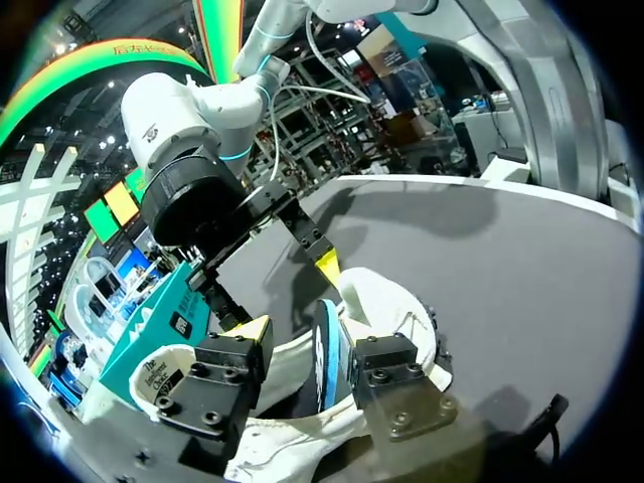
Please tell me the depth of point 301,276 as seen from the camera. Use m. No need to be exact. That's 0.40 m.
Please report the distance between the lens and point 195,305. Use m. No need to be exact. I'd estimate 0.47 m.
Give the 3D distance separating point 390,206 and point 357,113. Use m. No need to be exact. It's about 2.31 m.
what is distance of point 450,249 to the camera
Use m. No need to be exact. It's 0.24 m away.
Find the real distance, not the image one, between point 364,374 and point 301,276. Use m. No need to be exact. I get 0.34 m.
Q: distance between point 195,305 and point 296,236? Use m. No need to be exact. roughly 0.44 m
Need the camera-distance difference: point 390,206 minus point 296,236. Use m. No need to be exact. My estimate is 0.24 m.
